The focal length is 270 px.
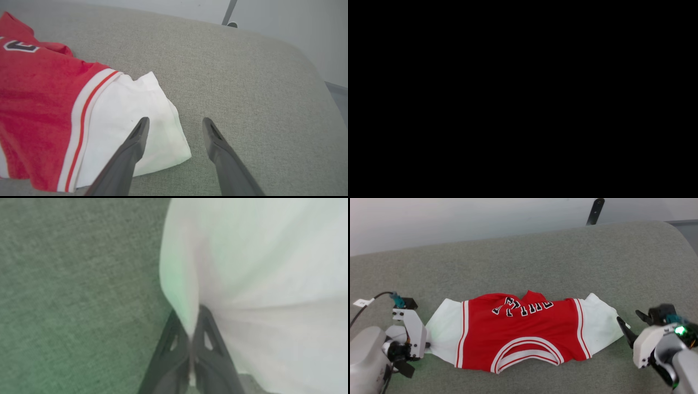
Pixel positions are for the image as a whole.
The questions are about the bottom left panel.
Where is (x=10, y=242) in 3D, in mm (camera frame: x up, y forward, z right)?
(15, 78, -46)

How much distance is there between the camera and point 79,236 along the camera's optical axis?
0.08m

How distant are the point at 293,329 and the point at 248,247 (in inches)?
1.38

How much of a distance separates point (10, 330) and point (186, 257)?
0.06 meters

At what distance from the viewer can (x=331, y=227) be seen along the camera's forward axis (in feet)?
0.27

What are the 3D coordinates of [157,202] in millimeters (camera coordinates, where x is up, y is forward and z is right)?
(27, 76, -5)

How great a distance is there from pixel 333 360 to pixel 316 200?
0.06 meters

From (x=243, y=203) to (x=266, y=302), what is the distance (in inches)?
1.30

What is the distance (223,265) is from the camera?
82 mm

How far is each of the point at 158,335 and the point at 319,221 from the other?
6.3 centimetres

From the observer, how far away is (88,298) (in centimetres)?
8.5

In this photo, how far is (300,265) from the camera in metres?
0.08

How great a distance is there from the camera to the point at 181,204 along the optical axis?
7.5cm

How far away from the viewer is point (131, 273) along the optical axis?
0.272 feet

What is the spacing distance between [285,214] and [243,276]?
0.02 metres

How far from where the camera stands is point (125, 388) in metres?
0.10

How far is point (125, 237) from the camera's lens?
3.11 inches

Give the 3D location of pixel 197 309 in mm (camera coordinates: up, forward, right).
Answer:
(-4, 85, 7)
